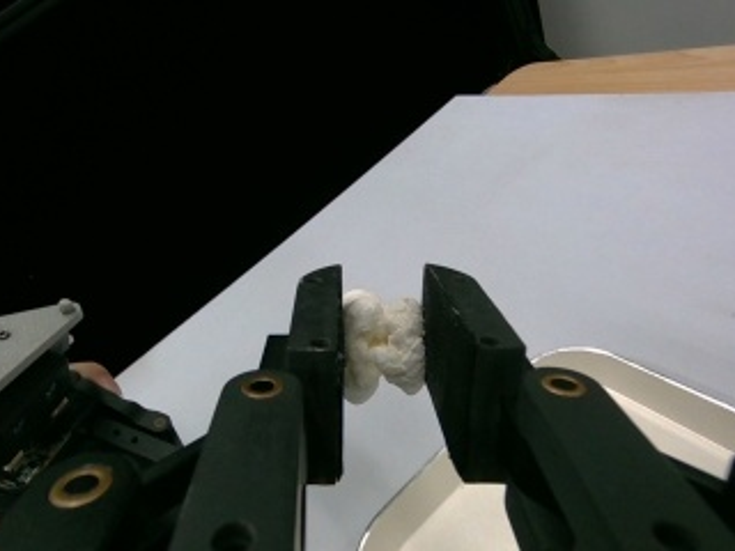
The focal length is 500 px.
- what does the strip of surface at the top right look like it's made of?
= Light-coloured wood
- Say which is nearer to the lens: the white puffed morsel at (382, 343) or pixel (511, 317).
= white puffed morsel at (382, 343)
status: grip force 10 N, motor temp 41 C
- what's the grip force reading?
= The grip force is 10 N.
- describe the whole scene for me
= A black two-fingered gripper is holding a small, lumpy off-white piece over a pale flat surface. A shallow white tray with a shiny rim sits at the lower right, and part of another mechanical device shows at the left edge. The upper left is very dark, and there's a light wooden surface at the top right.
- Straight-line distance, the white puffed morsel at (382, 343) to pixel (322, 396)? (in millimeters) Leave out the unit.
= 24
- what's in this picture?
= A black gripper pinching a lumpy off-white piece above a pale surface, with a white tray at the lower right.
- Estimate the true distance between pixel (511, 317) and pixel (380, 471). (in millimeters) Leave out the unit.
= 112
